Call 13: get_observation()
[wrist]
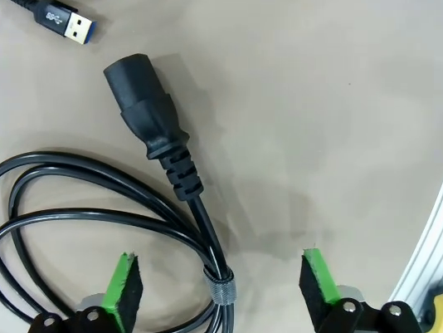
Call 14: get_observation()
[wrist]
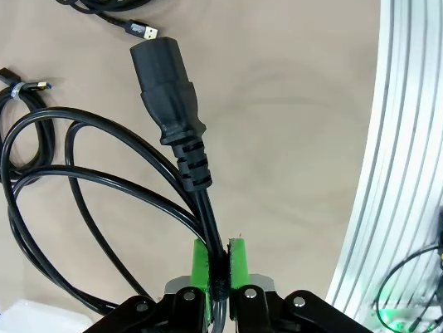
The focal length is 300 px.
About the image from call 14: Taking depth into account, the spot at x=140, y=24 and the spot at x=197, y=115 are 19.3 centimetres apart.
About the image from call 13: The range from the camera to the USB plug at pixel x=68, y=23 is 11.4 centimetres.
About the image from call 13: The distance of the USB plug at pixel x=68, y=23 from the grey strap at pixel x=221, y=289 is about 14.4 centimetres.
